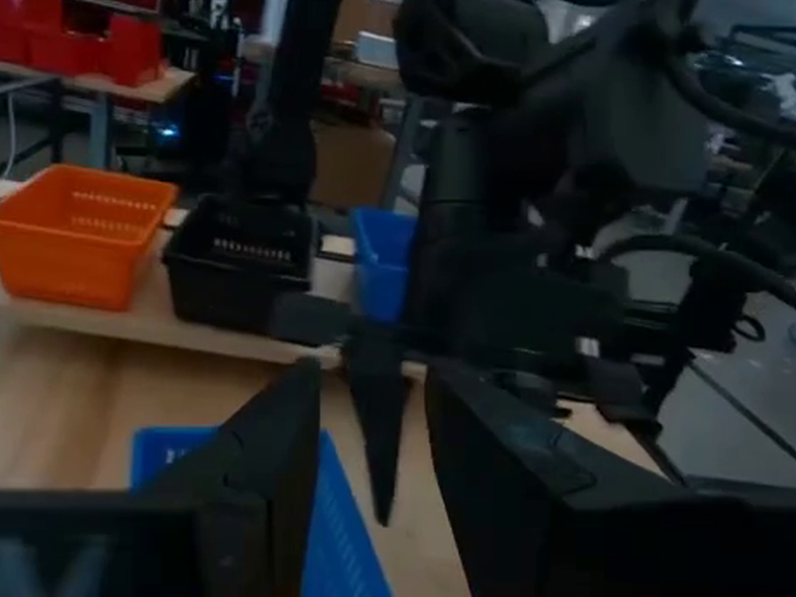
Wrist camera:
Along the gripper's pointing direction, the orange basket near (44, 243) lies ahead of the fingertips by 283 millimetres.
The end effector reaches the blue basket near (345, 547) with its fingertips after moving 3 millimetres left, 165 millimetres down and 127 millimetres forward.
Relative to the jaws, the side-to-side position of the orange basket near (44, 243) is 213 millimetres left.
